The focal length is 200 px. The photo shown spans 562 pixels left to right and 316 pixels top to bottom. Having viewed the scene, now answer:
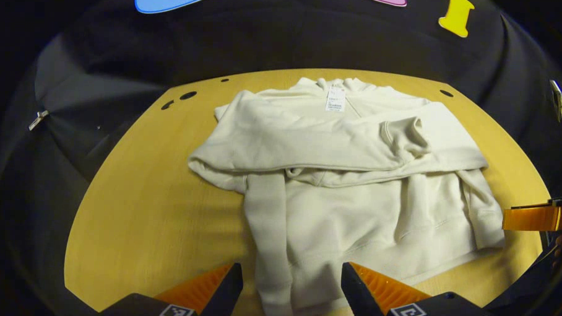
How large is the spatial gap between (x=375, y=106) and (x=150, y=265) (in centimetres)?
48.9

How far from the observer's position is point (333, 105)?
38.5 centimetres

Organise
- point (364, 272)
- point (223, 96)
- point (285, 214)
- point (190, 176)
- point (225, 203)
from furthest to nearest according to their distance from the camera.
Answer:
point (223, 96) > point (190, 176) > point (225, 203) > point (285, 214) > point (364, 272)

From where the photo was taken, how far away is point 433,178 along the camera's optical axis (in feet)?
0.672

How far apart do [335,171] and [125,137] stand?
1.712ft

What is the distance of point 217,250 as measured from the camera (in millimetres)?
179

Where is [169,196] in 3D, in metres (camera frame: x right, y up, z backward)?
(-0.158, -0.057, -0.244)

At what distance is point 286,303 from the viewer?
123 millimetres

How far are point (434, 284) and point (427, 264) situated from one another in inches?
1.17

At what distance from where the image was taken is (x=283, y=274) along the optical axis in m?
0.142

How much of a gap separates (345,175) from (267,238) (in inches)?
4.70

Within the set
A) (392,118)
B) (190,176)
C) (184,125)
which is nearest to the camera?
(190,176)

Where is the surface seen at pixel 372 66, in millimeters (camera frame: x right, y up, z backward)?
(307, 369, -567)

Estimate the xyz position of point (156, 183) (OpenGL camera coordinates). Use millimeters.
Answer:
(-197, -40, -267)

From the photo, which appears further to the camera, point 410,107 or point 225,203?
point 410,107

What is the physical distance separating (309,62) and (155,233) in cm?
64.9

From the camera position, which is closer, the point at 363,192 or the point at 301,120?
the point at 363,192

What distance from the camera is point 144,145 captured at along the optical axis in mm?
361

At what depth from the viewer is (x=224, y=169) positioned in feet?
0.817

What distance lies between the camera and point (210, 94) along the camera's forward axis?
511 mm

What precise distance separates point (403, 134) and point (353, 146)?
0.248ft

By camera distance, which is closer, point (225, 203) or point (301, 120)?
point (225, 203)

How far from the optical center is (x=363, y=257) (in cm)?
15.0
